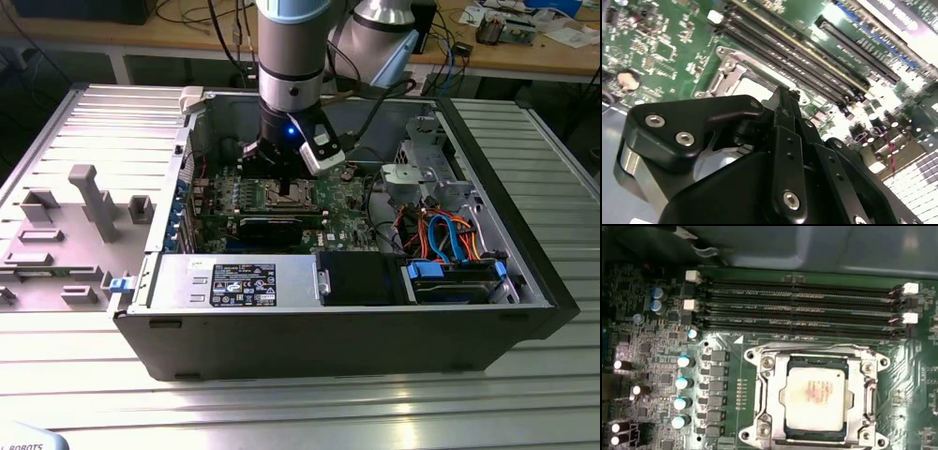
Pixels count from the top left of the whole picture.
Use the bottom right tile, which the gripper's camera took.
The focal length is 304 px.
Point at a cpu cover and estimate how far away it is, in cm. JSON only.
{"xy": [762, 396], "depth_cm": 20.7}
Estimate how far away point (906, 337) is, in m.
0.202
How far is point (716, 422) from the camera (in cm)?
20.9
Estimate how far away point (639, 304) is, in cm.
21.6
